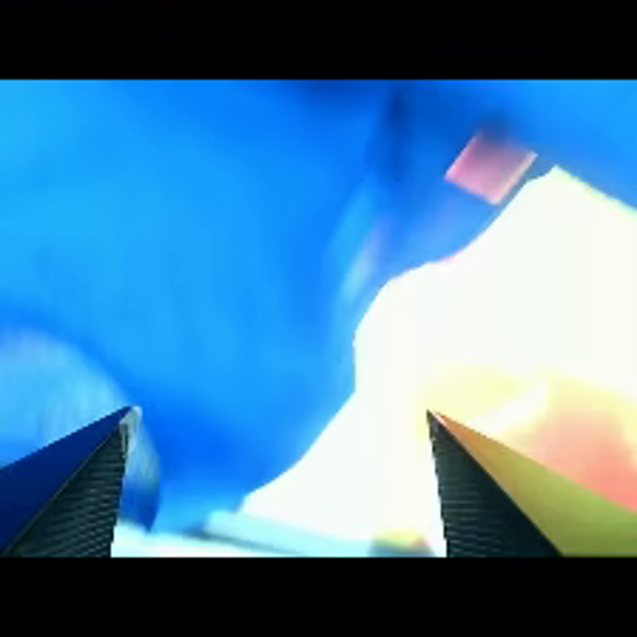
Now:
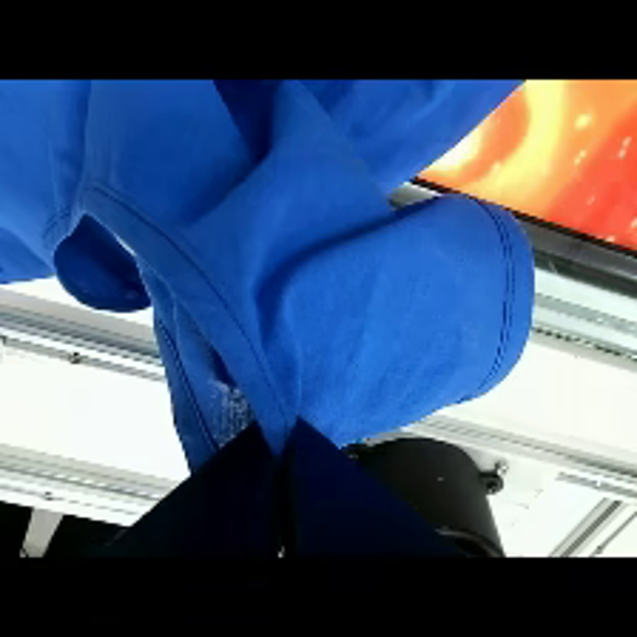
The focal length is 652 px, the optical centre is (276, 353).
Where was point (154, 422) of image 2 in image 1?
out of view
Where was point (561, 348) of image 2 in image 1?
out of view
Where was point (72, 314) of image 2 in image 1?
out of view
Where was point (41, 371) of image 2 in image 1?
out of view
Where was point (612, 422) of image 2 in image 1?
out of view
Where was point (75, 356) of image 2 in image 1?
out of view
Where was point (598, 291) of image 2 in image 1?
out of view
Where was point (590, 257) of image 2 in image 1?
out of view
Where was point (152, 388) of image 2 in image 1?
out of view
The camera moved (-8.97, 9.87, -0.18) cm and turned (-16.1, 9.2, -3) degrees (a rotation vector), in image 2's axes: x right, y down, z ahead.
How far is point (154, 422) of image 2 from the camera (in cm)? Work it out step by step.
Match in image 1: out of view, so can't triangulate
Estimated depth ≈ 45.1 cm
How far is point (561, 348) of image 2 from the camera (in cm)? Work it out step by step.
Match in image 1: out of view, so can't triangulate
Estimated depth ≈ 40.4 cm
